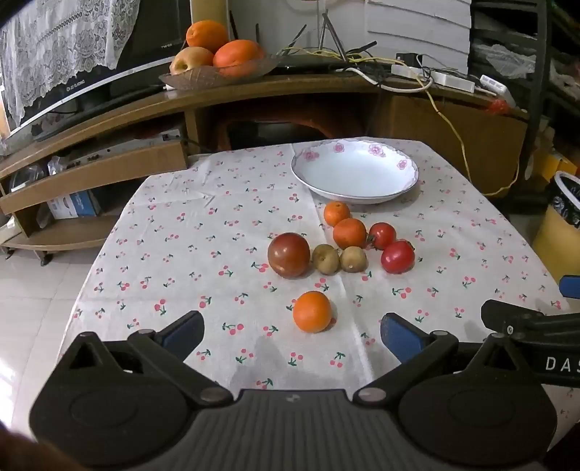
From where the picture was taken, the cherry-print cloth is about 31.0 centimetres away.
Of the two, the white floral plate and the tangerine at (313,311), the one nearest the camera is the tangerine.
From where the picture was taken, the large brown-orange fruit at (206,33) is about 36.3 centimetres away.
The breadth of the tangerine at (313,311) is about 3.1 centimetres.
